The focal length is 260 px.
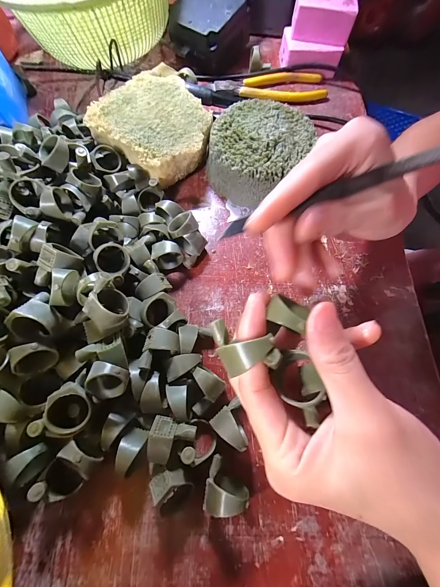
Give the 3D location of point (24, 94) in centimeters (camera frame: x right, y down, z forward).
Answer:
(-22.2, -22.6, 28.4)

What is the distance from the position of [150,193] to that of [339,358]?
22.5 cm

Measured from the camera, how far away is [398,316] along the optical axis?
0.712 ft

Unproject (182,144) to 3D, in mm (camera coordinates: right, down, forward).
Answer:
(-34, -136, 226)

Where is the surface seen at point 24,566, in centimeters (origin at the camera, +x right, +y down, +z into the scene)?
(-11.6, 16.1, 16.9)

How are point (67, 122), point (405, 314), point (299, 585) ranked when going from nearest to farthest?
point (299, 585), point (405, 314), point (67, 122)

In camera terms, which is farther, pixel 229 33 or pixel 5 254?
pixel 229 33

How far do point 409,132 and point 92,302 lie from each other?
348 millimetres

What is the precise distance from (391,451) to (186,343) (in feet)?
0.422

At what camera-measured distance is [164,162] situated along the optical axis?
223mm

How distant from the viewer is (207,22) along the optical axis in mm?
268

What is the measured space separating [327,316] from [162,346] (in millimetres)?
114

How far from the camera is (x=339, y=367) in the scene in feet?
0.361

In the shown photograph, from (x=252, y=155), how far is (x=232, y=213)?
55mm

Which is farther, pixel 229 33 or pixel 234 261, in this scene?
pixel 229 33

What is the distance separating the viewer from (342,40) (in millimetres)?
284

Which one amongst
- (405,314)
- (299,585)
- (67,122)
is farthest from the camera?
(67,122)

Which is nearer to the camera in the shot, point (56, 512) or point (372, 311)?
point (56, 512)

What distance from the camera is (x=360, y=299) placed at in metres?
0.224

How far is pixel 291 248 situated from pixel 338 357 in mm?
58

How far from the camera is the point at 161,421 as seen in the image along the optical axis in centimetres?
17.7

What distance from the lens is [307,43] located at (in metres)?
0.288

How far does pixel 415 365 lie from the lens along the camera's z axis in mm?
206
